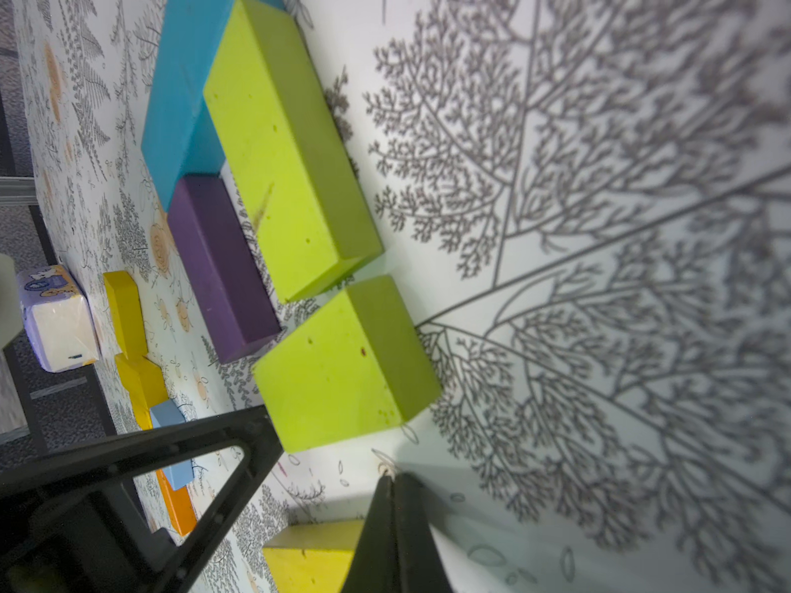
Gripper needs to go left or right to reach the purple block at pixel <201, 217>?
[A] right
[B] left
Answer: [B] left
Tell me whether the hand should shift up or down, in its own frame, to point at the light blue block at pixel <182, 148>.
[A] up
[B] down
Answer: [A] up
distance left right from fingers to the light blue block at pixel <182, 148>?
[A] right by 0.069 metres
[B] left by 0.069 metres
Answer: [B] left by 0.069 metres
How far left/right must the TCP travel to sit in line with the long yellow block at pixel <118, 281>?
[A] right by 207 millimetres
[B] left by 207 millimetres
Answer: [B] left by 207 millimetres
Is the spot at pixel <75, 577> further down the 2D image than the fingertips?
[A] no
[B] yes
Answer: [B] yes
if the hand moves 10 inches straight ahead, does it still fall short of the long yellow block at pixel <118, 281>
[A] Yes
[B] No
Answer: [B] No
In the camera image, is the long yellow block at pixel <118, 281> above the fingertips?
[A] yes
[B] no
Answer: [A] yes
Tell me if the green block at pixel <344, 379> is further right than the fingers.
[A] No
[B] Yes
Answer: [A] No
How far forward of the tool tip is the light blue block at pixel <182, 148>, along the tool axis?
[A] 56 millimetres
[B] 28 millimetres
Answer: [A] 56 millimetres
